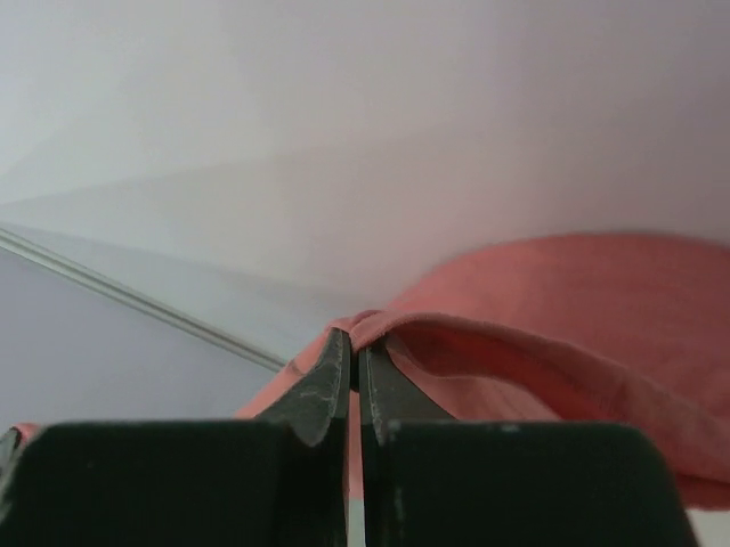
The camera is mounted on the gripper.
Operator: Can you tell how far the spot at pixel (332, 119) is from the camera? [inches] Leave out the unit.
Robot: 14.5
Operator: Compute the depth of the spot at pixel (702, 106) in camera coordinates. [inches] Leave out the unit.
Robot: 10.8
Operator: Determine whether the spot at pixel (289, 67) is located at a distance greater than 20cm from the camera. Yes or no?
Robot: yes
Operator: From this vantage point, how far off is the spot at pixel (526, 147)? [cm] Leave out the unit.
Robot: 33.8
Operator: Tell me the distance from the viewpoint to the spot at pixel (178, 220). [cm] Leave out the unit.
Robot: 60.2
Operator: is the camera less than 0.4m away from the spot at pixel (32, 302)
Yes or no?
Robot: no
